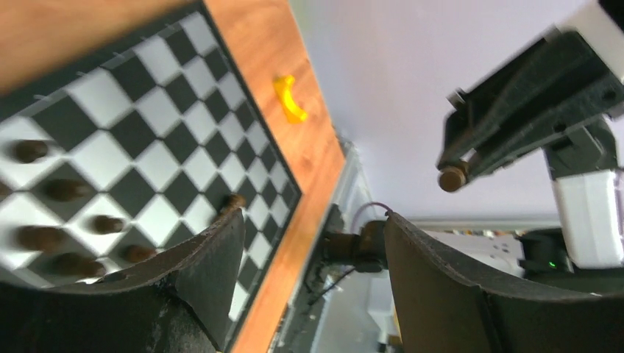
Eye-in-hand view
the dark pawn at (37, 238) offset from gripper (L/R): 7.0 inches left
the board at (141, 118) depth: 11.1 inches
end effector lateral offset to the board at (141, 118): 6.1 inches left
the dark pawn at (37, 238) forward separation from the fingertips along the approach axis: 0.7 inches
